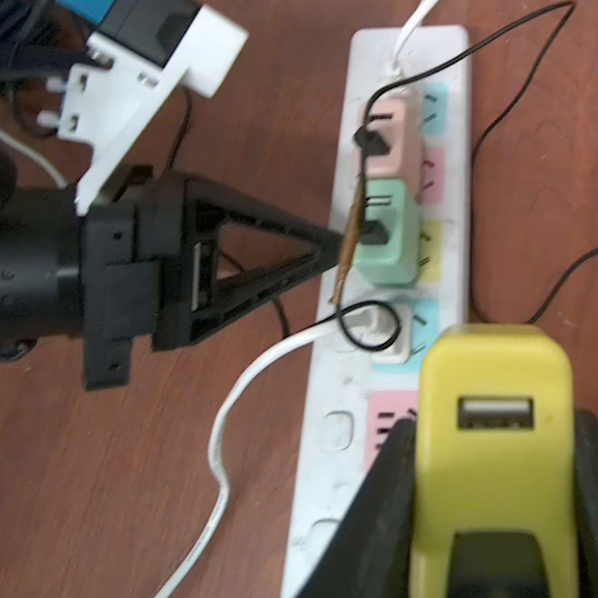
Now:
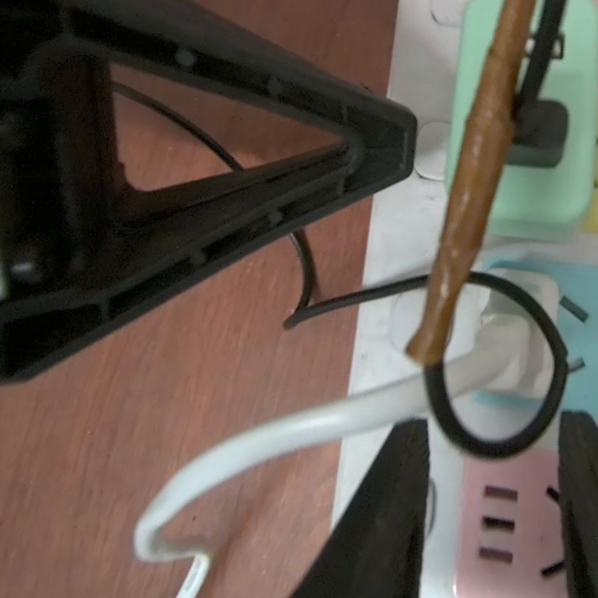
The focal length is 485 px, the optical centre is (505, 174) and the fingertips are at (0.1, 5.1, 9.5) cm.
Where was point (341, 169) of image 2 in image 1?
[311, 261]
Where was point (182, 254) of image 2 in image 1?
[249, 297]
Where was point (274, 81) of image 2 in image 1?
[287, 226]
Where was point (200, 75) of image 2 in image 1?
[262, 227]
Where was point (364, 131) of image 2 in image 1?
[321, 244]
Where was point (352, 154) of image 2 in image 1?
[316, 254]
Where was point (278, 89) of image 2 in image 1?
[288, 229]
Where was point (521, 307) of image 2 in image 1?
[387, 309]
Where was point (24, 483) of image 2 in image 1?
[101, 485]
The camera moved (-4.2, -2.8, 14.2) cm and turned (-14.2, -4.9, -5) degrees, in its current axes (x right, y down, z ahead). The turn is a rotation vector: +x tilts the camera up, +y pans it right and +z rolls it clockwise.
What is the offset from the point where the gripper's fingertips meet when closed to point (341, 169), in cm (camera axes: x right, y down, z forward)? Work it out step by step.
Match in image 1: (311, 261)
Lens distortion: small, but non-square pixels can throw off triangulation
Estimated depth ≈ 10.8 cm
Right of the camera = (x - centre x) * depth / focal length = (341 - 505) * 10.8 / 485 = -3.7 cm
Down from the camera = (y - centre y) * depth / focal length = (169 - 174) * 10.8 / 485 = -0.1 cm
From the fingertips = (right, down, depth) - fingertips = (-3.7, -0.1, 10.8) - (0.1, 5.1, 9.5) = (-3.8, -5.2, 1.3) cm
Is that point where the fingertips would close? no
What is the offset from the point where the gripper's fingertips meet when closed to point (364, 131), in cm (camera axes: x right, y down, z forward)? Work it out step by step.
Match in image 1: (321, 244)
Lens distortion: small, but non-square pixels can throw off triangulation
Estimated depth ≈ 10.8 cm
Right of the camera = (x - centre x) * depth / focal length = (364 - 505) * 10.8 / 485 = -3.1 cm
Down from the camera = (y - centre y) * depth / focal length = (131 - 174) * 10.8 / 485 = -1.0 cm
From the fingertips = (right, down, depth) - fingertips = (-3.1, -1.0, 10.8) - (0.1, 5.1, 9.5) = (-3.2, -6.1, 1.3) cm
Is that point where the fingertips would close? no
